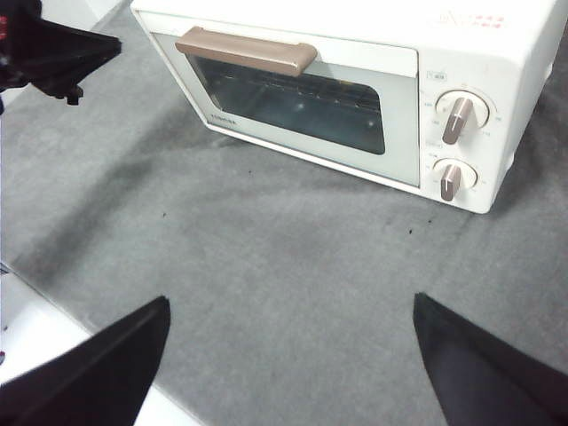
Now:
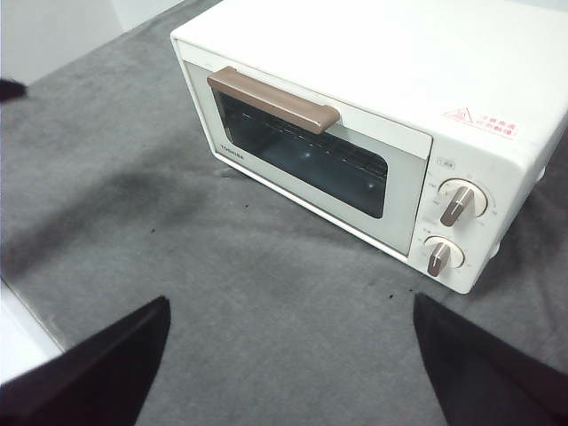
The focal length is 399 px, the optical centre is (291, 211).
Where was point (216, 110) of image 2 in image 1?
[197, 78]
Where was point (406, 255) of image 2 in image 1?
[418, 186]
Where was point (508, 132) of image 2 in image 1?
[497, 26]
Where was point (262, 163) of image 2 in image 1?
[256, 125]
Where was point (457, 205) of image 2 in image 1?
[456, 119]
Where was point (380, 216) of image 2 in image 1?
[383, 151]
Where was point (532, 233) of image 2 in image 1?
[550, 136]
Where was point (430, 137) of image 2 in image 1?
[415, 51]
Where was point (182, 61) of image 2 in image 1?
[150, 33]
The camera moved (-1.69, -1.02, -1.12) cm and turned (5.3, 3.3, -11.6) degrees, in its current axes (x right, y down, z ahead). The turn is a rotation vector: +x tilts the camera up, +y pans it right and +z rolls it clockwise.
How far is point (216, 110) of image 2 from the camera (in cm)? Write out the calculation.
Match in image 1: (197, 78)
Lens distortion: small
Without the rotation = (197, 78) rotated by (-5.3, -3.3, 11.6) degrees = (200, 98)
Parallax in x = 200 - 216 = -16 px
Pixels from centre = 200 - 291 = -91 px
Depth = (focal length × move right - pixels from centre × move ahead) / parallax = (399 × (-1.69) - (-91) × (-1.12)) / (-16) = (-674.31 - 101.92) / (-16) = -776.23 / (-16) = 48.5 cm
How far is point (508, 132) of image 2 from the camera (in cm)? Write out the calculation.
Match in image 1: (497, 26)
Lens distortion: small
Without the rotation = (497, 26) rotated by (-5.3, -3.3, 11.6) degrees = (490, 113)
Parallax in y = 113 - 132 = -19 px
Pixels from centre = 113 - 211 = -98 px
Depth = (focal length × move down - pixels from centre × move ahead) / parallax = (399 × (-1.02) - (-98) × (-1.12)) / (-19) = (-406.98 - 109.76) / (-19) = -516.74 / (-19) = 27.2 cm
